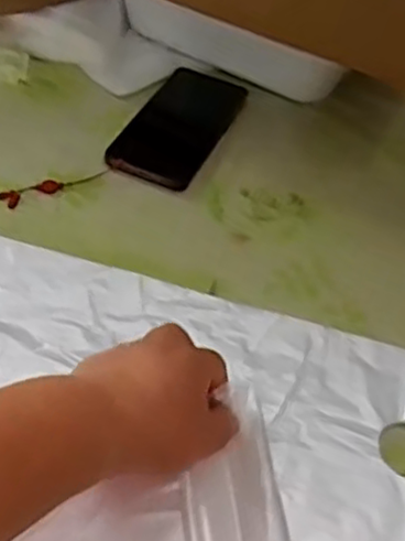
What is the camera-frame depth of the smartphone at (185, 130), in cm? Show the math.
Opposite edges: (212, 76), (140, 179)
True span across the view ≈ 11.3 cm
Apparent span = sqrt((212 - 140)^2 + (179 - 76)^2) = 126 px
Focal length ≈ 750 px
Depth = focal length * true span / apparent span = 750 * 11.3 / 126 = 67.3 cm
